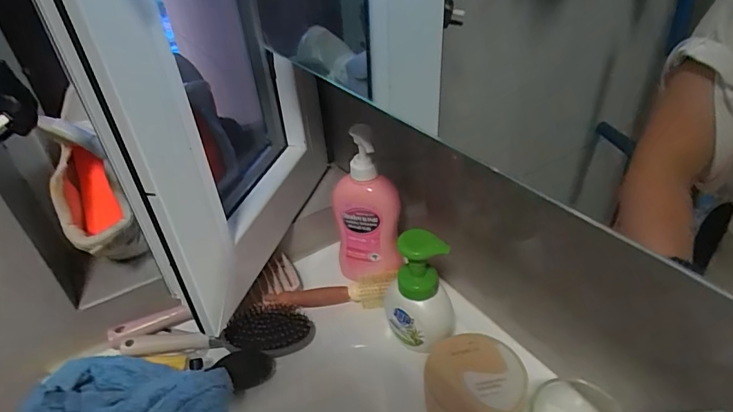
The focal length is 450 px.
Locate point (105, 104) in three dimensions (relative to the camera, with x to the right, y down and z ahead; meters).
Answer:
(-0.197, -0.077, 0.342)

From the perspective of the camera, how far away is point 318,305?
2.033 ft

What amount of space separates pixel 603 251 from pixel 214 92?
1.912 ft

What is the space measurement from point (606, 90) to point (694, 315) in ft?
2.475

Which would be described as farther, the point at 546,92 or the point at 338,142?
the point at 546,92

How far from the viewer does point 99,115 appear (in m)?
0.360

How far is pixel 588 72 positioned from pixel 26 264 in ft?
3.410

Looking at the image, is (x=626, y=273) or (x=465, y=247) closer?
(x=626, y=273)

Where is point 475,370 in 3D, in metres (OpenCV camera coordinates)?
(0.115, 0.174, 0.478)

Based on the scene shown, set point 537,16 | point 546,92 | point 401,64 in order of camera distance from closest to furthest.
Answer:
point 401,64 → point 537,16 → point 546,92

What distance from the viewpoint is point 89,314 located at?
0.565 metres

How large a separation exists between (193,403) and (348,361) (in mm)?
192

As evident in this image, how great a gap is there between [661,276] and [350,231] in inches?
13.85

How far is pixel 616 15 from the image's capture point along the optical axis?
917 millimetres

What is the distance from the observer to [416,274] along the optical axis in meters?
0.519

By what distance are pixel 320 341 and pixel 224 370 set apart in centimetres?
13.4

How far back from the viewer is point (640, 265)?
48.0cm

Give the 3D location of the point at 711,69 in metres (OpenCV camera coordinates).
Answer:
(0.346, -0.137, 0.455)

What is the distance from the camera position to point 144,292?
1.910ft

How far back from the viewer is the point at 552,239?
0.565 m

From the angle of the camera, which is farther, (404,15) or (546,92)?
(546,92)

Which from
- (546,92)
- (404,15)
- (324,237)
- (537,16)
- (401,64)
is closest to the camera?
(404,15)

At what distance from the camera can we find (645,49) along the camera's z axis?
1.011 m
